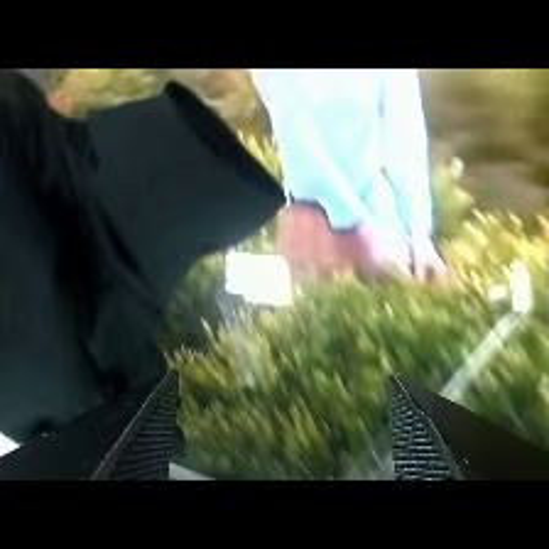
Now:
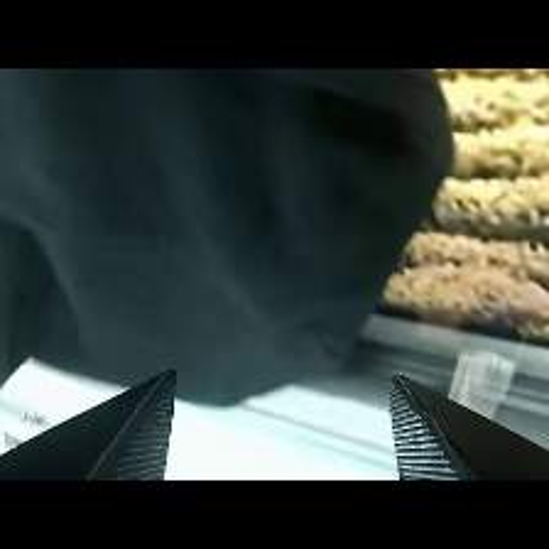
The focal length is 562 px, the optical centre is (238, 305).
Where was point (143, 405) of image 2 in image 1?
on the gripper
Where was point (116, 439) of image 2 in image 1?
on the gripper
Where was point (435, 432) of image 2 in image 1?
on the gripper
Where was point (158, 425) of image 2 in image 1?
on the gripper
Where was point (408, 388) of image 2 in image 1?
on the gripper
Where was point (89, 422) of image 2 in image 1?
on the gripper
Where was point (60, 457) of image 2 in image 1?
on the gripper
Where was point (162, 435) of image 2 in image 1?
on the gripper
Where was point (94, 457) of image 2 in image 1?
on the gripper
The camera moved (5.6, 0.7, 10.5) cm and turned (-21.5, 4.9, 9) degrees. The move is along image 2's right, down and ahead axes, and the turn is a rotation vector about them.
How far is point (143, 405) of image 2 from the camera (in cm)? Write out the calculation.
Same point in image 1: it moves with the camera, so can't triangulate
Depth ≈ 13.8 cm
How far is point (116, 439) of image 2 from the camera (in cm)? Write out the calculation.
Same point in image 1: it moves with the camera, so can't triangulate
Depth ≈ 12.2 cm
